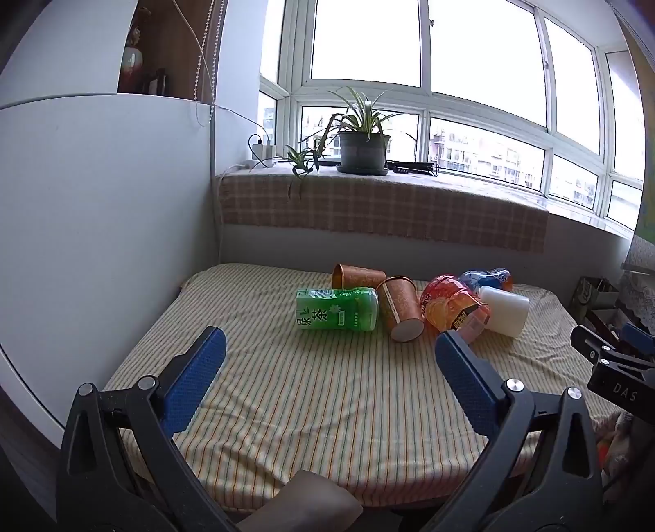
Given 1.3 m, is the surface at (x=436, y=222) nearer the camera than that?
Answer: yes
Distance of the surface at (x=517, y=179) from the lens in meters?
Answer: 1.168
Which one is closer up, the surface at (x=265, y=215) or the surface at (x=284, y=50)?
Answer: surface at (x=265, y=215)
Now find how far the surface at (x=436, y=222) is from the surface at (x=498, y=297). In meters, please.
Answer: 0.276
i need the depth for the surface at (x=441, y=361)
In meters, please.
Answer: 0.093
